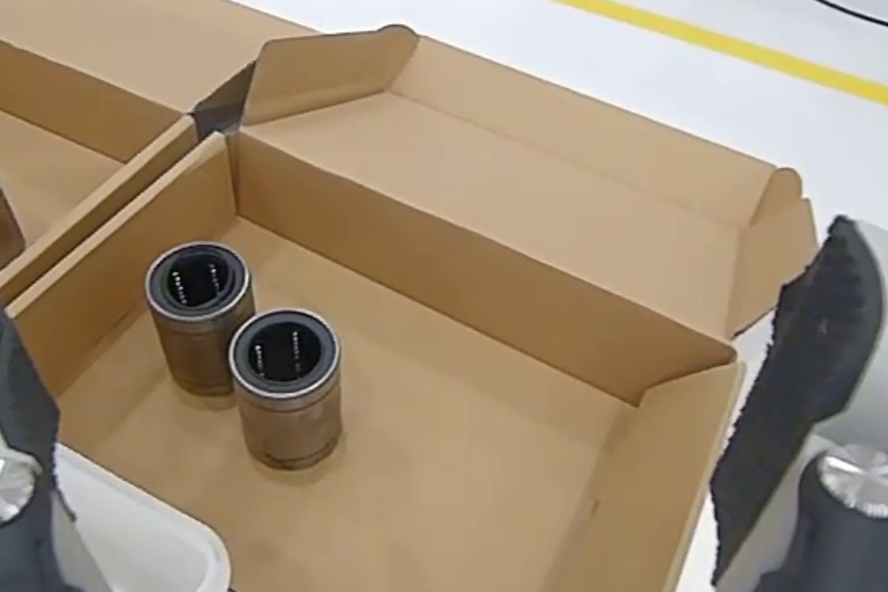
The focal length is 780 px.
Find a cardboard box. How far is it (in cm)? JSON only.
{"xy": [477, 565], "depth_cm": 37.7}
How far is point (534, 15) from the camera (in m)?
1.94
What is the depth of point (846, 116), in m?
1.76
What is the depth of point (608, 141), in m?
0.62
